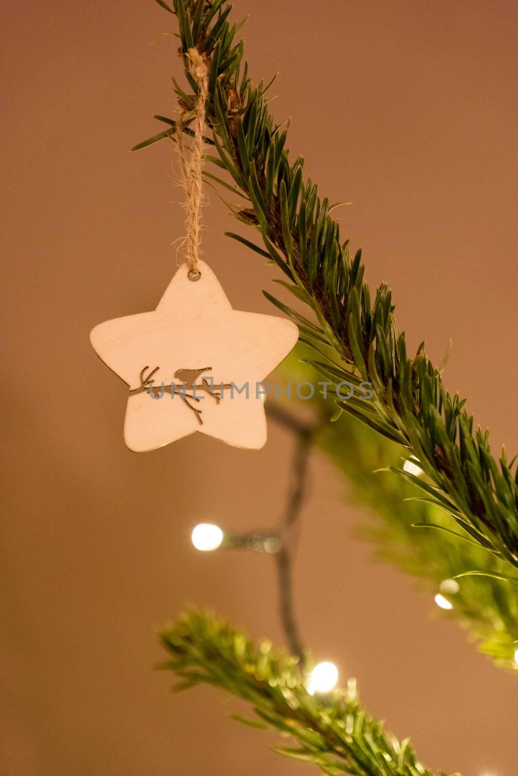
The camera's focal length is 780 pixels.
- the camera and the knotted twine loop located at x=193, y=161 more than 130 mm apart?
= yes
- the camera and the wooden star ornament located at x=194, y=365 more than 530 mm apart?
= no
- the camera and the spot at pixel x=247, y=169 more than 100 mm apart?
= yes
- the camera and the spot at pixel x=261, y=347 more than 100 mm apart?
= yes
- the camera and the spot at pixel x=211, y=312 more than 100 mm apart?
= yes
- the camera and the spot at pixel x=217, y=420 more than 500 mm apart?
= no
